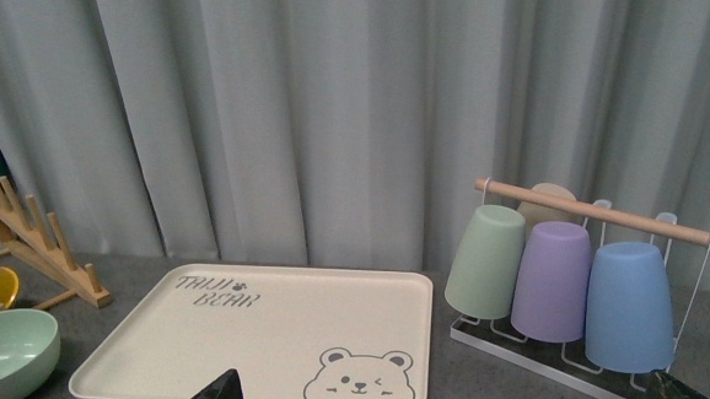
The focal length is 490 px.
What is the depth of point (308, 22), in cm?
57.8
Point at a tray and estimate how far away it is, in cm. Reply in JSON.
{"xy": [323, 343], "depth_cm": 58.0}
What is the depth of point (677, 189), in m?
0.653
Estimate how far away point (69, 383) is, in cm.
50.8
